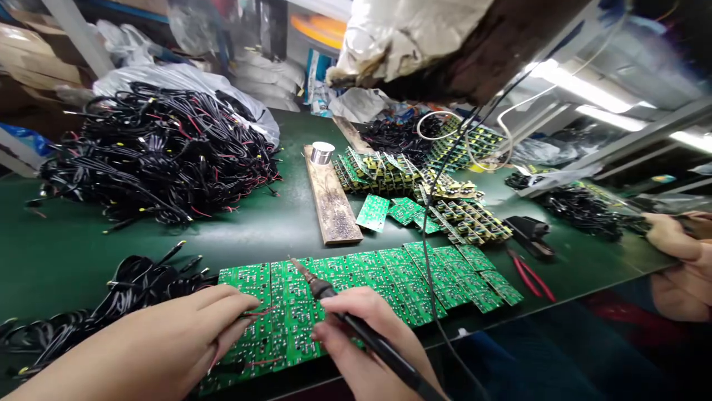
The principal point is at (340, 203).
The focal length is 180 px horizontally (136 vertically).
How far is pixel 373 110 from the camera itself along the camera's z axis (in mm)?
2194

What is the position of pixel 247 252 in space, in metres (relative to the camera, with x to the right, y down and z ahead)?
(-0.159, 0.111, 0.301)

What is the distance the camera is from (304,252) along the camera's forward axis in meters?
0.331

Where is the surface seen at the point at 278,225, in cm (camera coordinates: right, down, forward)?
(-12.7, 5.8, 36.1)

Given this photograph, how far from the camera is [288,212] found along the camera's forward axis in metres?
0.392

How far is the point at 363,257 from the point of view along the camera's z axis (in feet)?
1.055

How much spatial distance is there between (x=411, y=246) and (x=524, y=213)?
27.56 inches

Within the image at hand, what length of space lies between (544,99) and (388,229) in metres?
0.989

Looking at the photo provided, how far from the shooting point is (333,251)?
35.4 cm

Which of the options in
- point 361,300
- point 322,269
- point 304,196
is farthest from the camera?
point 304,196

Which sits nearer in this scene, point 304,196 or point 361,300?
point 361,300

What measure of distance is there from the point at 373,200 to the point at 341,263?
239 millimetres

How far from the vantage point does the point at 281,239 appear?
0.337 metres

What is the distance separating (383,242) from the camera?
1.349 ft

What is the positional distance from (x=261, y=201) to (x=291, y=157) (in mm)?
263

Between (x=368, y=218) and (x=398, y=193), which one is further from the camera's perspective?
(x=398, y=193)

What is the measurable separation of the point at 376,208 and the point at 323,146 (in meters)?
0.283

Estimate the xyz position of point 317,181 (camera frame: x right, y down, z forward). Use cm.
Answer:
(-6.2, -8.0, 47.1)

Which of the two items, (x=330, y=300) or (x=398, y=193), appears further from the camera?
(x=398, y=193)

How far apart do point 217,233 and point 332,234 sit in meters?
0.208

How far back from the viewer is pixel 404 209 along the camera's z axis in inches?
17.56

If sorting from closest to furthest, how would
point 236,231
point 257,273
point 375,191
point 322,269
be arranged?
point 257,273, point 322,269, point 236,231, point 375,191

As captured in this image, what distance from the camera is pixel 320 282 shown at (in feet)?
0.625
